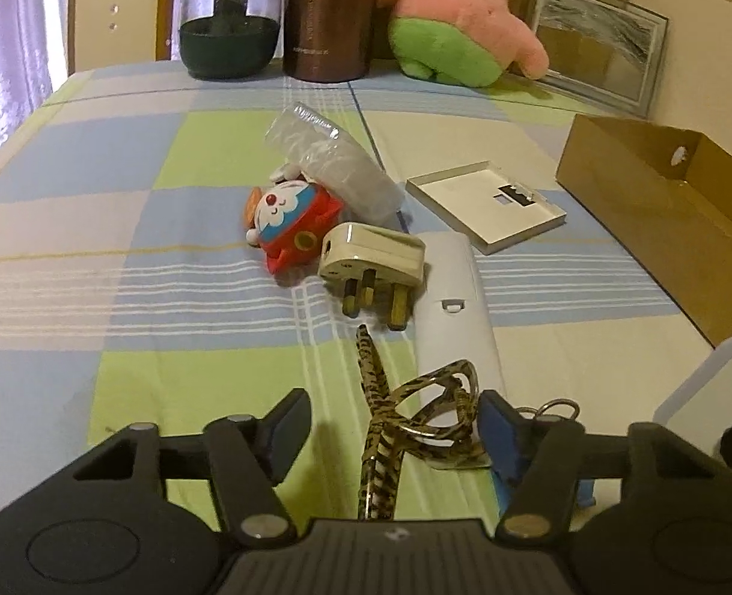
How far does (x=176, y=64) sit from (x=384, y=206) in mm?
431

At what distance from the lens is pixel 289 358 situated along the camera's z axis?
7.91 inches

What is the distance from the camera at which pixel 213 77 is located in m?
0.454

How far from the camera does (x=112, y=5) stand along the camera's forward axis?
33.08 inches

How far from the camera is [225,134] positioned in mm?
355

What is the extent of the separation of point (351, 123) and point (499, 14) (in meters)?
0.241

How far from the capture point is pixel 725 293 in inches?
8.16

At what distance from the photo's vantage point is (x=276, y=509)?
6.6cm

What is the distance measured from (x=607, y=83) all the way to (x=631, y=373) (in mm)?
510

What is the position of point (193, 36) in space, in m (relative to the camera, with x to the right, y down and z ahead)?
(-0.198, -0.290, 0.414)

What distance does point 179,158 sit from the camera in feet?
1.048

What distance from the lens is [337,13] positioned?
426 mm

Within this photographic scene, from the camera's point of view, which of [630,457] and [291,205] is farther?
[291,205]

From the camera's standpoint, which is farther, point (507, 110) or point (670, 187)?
point (507, 110)

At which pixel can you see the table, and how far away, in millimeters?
(109, 268), 227 millimeters

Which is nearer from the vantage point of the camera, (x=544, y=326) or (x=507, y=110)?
(x=544, y=326)

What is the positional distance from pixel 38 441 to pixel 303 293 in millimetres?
152

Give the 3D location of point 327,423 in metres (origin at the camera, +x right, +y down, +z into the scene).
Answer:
(-0.016, 0.052, 0.179)
